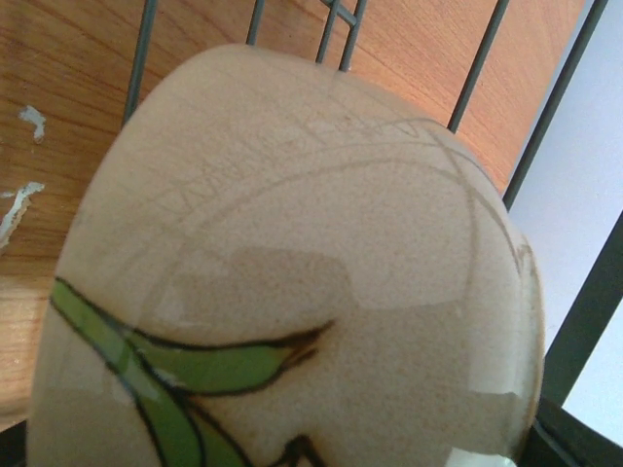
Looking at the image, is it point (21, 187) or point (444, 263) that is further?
point (21, 187)

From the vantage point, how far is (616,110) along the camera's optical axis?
40.1 centimetres

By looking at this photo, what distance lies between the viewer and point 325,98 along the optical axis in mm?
70

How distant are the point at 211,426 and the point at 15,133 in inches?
3.24

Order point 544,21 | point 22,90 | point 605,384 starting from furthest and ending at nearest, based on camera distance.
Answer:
point 605,384
point 544,21
point 22,90

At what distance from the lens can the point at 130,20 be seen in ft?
0.317

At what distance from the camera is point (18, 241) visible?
0.097m

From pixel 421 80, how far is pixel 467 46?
0.176 feet

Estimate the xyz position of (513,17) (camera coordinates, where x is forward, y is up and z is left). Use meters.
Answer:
(0.266, 0.152, -0.143)

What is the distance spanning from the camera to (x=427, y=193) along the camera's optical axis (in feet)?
0.210

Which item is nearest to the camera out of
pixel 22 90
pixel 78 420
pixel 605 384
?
pixel 78 420

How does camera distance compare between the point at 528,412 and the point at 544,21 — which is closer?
the point at 528,412

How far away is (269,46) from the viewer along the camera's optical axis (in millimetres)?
129

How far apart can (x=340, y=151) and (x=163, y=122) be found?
0.030m

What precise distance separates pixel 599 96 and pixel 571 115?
0.096 ft

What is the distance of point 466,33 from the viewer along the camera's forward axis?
8.93 inches

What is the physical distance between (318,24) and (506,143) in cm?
28.8

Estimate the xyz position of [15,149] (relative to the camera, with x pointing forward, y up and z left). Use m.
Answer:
(0.089, 0.019, 0.070)

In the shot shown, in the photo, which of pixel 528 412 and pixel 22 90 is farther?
pixel 22 90

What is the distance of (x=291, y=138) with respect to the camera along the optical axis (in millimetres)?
64

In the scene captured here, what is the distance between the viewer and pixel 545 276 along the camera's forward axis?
1.405 feet

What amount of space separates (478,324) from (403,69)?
166 mm

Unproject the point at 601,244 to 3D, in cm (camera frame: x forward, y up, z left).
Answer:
(40.2, -1.4, -30.9)
